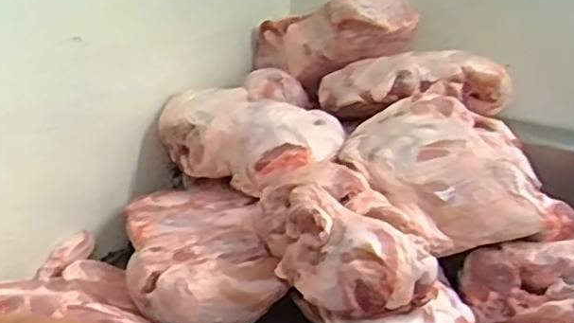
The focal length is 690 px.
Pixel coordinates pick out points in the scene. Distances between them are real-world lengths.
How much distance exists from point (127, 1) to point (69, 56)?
16.8 cm

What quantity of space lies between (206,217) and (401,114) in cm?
38.0

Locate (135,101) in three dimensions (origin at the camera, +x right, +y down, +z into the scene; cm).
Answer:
(-29.1, -11.5, 132.6)

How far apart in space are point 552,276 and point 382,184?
0.285 meters

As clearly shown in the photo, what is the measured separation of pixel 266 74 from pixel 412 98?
33.3cm

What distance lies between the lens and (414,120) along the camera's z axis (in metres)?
1.172

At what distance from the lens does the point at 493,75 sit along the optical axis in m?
1.312

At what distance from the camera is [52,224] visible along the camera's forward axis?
3.835ft

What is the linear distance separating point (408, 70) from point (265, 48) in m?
0.404

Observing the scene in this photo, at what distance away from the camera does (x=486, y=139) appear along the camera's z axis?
3.600 ft

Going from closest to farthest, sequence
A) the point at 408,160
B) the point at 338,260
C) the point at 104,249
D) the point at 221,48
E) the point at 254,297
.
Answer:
the point at 338,260 → the point at 254,297 → the point at 408,160 → the point at 104,249 → the point at 221,48

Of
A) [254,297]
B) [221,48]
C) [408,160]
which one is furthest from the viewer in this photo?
[221,48]

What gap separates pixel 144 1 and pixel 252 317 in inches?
25.67

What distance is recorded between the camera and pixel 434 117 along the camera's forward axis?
3.821 feet

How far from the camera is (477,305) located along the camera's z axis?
3.235 feet

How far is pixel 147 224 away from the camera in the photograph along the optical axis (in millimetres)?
1151

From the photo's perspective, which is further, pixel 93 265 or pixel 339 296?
pixel 93 265

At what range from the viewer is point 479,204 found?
1009mm

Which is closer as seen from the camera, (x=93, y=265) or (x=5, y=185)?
(x=5, y=185)

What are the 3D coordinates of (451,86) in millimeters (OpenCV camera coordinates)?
(310, -141, 1294)

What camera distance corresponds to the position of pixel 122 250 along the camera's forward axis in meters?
1.300

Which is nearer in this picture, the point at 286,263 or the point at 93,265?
the point at 286,263

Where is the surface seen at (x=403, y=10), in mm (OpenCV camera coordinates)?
(247, -319, 1456)
